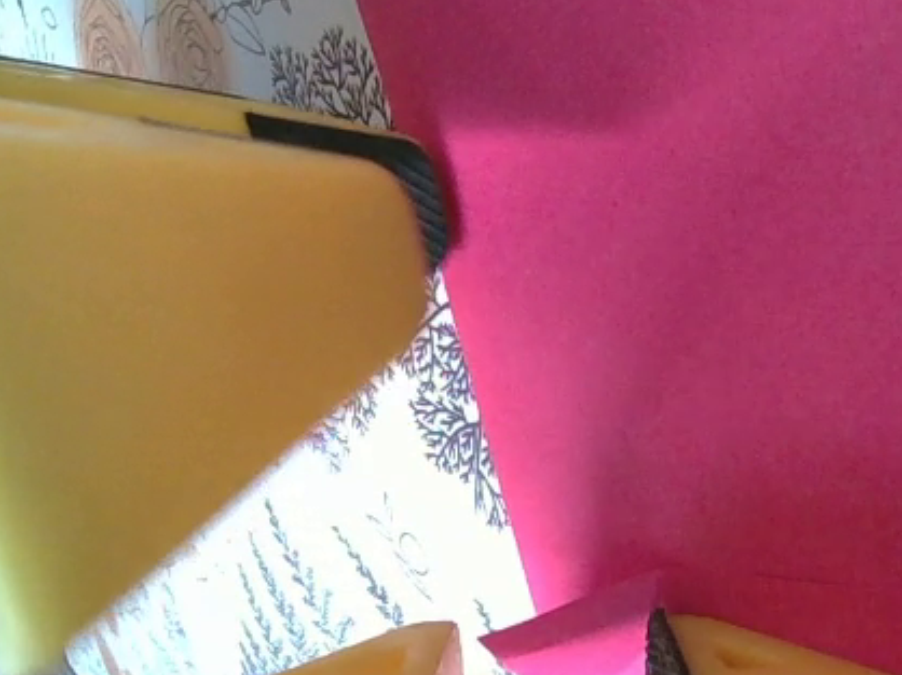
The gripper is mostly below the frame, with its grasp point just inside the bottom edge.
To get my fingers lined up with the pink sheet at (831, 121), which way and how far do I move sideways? Right: 2.0 cm
